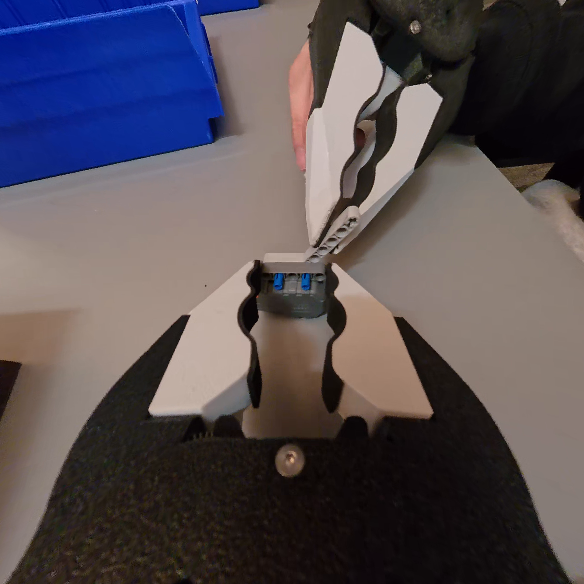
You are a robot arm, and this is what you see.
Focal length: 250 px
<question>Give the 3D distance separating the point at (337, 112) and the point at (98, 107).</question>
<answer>~21.3 centimeters</answer>
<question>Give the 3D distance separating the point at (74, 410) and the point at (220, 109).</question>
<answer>~26.7 centimeters</answer>
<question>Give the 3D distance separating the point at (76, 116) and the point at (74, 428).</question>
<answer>~24.3 centimeters</answer>
